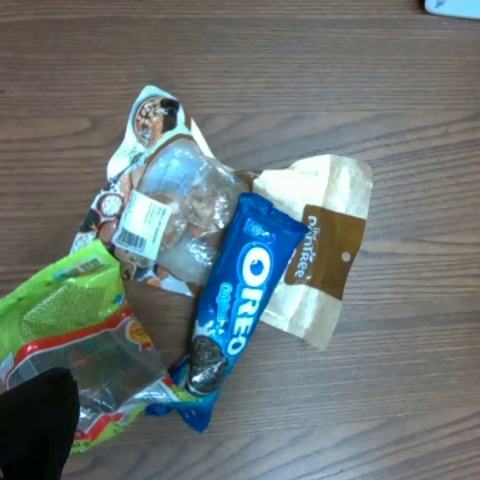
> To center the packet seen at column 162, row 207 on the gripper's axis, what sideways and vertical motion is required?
The in-plane displacement from the gripper axis to the packet seen at column 162, row 207 amounts to 105 millimetres left and 50 millimetres down.
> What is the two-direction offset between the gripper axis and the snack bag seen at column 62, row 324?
The in-plane displacement from the gripper axis to the snack bag seen at column 62, row 324 amounts to 170 millimetres left and 118 millimetres down.
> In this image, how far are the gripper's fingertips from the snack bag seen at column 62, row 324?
The snack bag seen at column 62, row 324 lies roughly 274 millimetres from the fingertips.
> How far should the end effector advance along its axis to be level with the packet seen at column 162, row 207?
Along where the gripper points, the separation between its tips and the packet seen at column 162, row 207 is 238 millimetres.
